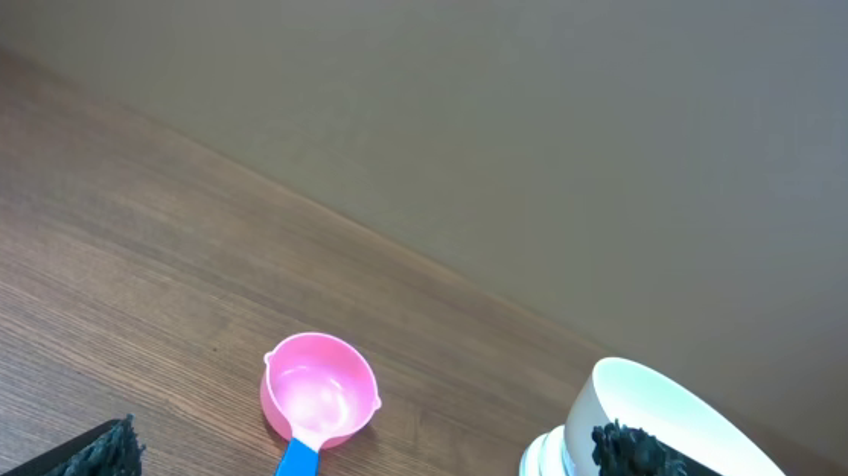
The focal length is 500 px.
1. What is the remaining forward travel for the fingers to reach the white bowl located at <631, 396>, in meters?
Around 0.236m forward.
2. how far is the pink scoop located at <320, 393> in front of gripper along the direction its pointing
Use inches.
Looks like 7.6in.
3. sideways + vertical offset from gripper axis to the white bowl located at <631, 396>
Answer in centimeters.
Shift 19.8cm right and 18.5cm down.
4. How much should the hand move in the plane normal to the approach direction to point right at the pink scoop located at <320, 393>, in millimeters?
It's 40mm left and 147mm down.
